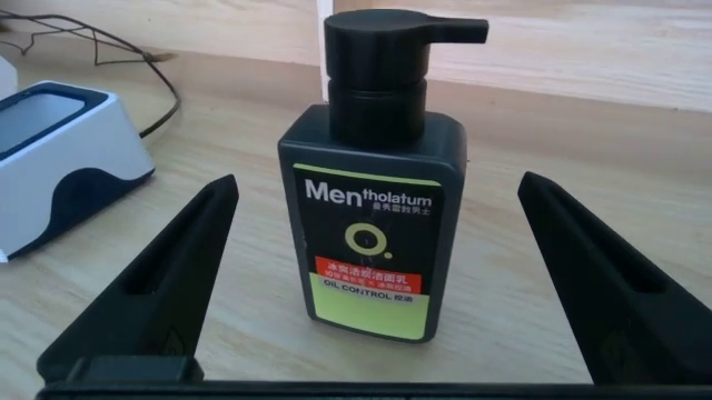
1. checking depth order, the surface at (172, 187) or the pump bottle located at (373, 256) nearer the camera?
The pump bottle located at (373, 256).
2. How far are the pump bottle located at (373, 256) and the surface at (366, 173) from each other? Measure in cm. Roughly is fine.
4 centimeters.
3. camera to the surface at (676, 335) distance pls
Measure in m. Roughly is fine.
0.07 meters.
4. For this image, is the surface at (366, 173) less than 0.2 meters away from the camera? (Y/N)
Y.
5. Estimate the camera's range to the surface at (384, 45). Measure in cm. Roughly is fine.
10 centimeters.
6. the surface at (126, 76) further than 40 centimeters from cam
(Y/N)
Y.
